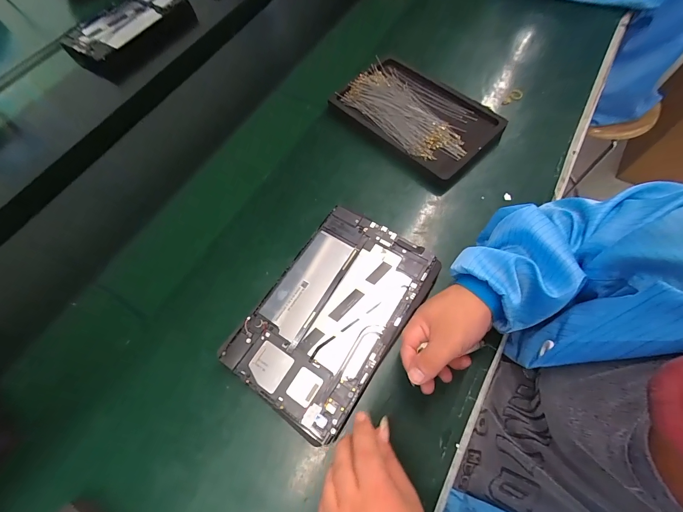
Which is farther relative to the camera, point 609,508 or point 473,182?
point 473,182

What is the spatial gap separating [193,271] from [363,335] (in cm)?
26.1

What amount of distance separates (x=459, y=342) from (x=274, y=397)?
19.6cm

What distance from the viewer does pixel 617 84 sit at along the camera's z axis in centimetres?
66.5

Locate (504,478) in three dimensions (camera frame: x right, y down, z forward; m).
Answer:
(0.136, 0.187, 0.261)

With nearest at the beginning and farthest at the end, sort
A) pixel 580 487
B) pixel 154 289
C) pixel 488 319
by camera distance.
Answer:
pixel 580 487 → pixel 488 319 → pixel 154 289

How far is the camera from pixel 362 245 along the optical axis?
0.393 m

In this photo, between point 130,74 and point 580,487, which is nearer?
point 580,487

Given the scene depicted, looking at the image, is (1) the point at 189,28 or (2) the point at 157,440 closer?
(2) the point at 157,440

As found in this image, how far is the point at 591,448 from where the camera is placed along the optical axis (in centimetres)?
19.4

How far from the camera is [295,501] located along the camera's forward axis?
1.026 ft

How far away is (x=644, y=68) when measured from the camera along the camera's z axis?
647 mm

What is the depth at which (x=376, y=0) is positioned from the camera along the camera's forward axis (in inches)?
30.57

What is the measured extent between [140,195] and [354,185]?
0.549 meters

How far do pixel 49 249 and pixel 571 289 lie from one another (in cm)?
95.9

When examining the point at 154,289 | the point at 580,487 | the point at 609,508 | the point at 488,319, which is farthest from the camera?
the point at 154,289

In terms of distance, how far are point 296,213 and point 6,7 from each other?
1.148m

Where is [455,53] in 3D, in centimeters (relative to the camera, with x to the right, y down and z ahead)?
(28.7, -50.9, 78.2)

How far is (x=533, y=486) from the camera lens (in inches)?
9.11

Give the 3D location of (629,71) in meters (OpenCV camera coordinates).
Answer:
(0.599, -0.384, 0.648)

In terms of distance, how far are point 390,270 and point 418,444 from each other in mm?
194

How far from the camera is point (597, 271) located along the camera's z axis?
0.254m

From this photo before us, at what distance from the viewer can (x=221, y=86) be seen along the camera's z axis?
0.547 m
